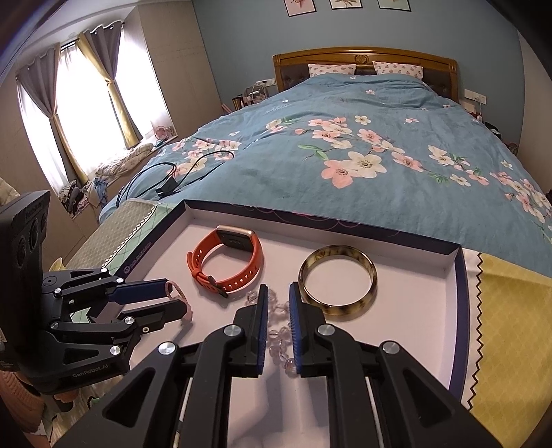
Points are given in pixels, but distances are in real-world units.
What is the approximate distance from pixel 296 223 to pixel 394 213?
208 millimetres

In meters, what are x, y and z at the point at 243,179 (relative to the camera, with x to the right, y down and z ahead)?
(-0.072, -0.125, 0.430)

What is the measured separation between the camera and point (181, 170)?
0.67m

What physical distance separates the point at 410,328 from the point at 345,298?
0.183 ft

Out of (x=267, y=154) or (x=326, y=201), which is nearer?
(x=326, y=201)

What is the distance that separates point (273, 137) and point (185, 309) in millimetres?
503

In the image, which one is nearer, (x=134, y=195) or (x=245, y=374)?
(x=245, y=374)

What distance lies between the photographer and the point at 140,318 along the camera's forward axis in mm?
119

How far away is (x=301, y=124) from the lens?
22.44 inches

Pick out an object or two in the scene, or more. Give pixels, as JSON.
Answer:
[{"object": "clear bead bracelet", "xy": [276, 312]}]

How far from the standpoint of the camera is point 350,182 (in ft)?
1.17

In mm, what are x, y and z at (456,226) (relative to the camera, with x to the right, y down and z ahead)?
(291, -20, 252)

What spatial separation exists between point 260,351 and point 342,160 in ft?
1.37

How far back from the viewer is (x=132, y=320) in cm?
10.9

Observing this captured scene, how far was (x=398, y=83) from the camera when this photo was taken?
1052 millimetres

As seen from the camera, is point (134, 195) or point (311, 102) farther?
point (311, 102)

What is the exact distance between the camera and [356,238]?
0.17m

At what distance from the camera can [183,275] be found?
197mm
